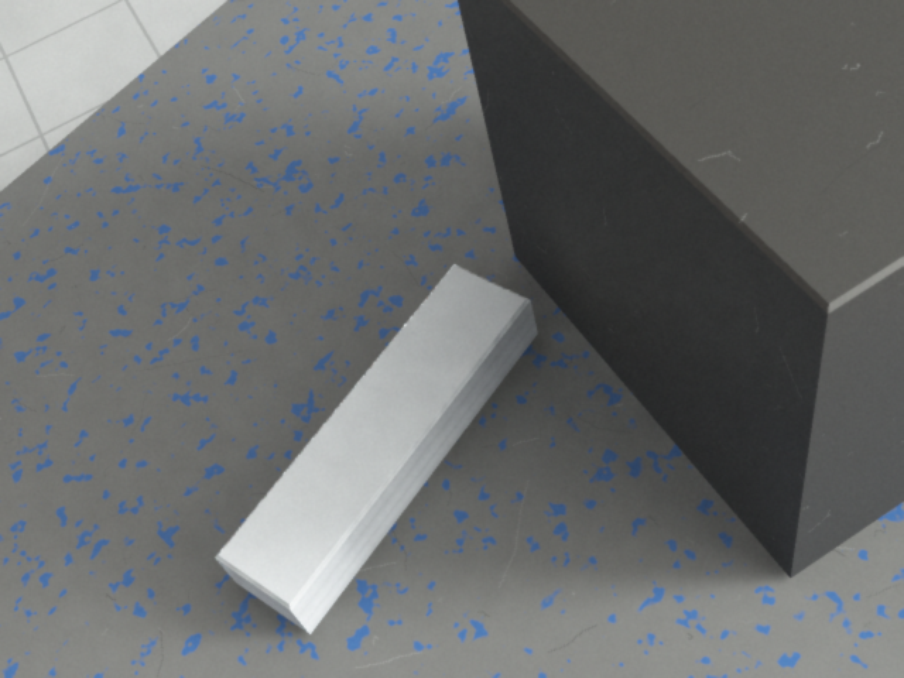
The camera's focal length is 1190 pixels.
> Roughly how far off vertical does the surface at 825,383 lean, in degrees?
0°
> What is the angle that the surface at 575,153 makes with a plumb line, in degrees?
0°
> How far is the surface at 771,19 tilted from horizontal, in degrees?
0°
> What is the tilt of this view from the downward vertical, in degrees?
35°
